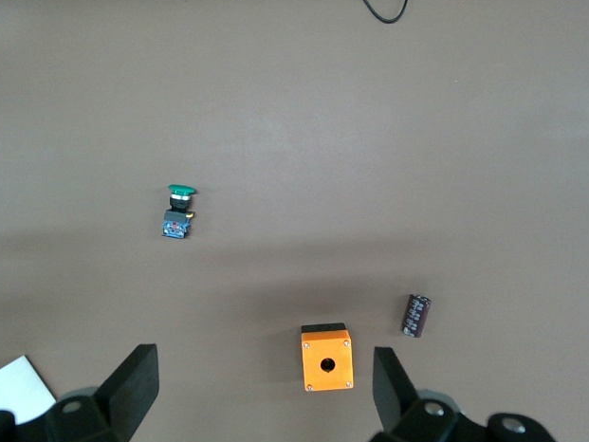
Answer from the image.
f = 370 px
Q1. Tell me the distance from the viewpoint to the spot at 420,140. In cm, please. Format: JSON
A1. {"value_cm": 56.5}

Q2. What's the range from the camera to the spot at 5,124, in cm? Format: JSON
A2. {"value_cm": 56.2}

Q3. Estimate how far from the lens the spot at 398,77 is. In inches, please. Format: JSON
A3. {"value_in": 21.8}

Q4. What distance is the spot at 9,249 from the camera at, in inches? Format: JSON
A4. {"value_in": 22.9}

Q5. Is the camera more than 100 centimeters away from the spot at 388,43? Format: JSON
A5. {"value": false}

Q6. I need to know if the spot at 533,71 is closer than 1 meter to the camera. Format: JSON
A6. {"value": true}

